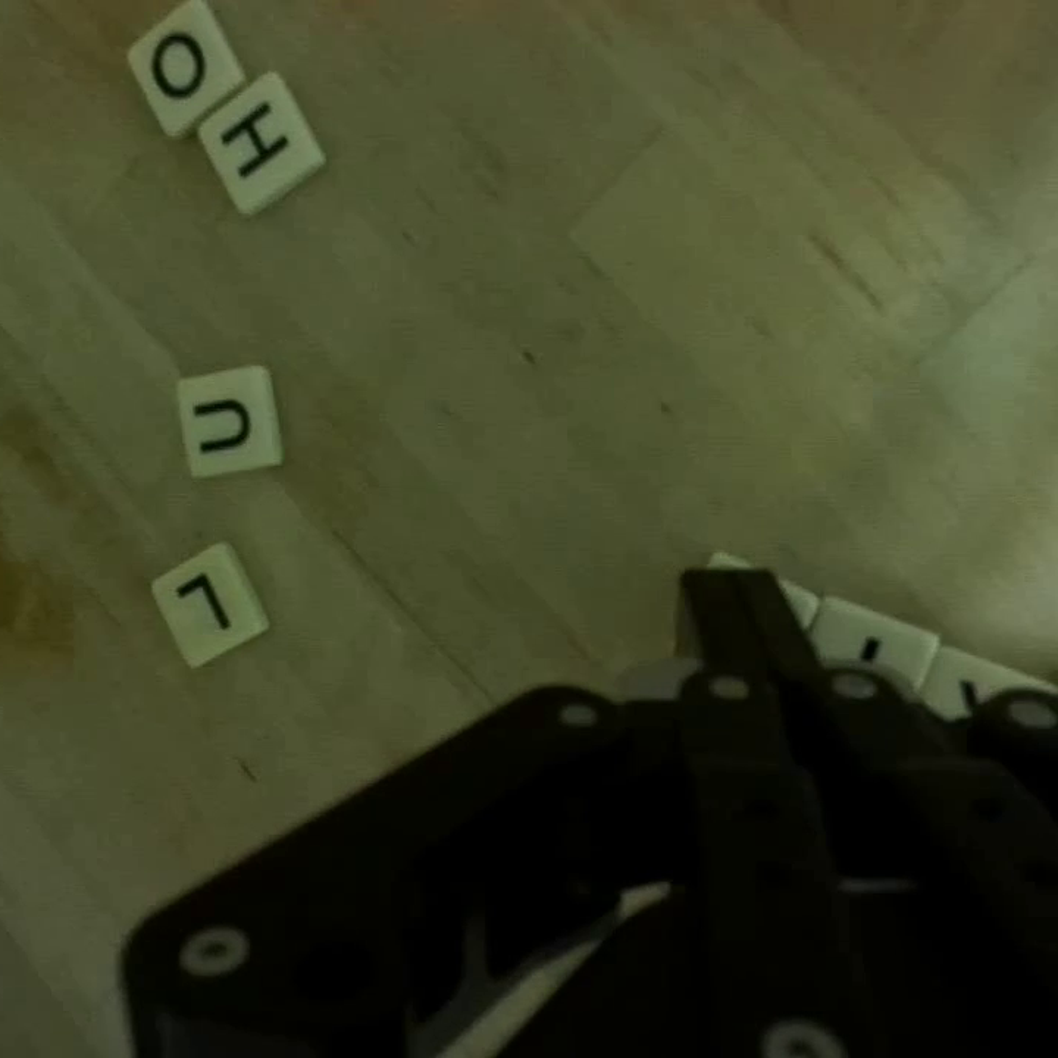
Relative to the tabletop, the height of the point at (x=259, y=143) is zero centimetres.
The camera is eighteen centimetres above the tabletop.
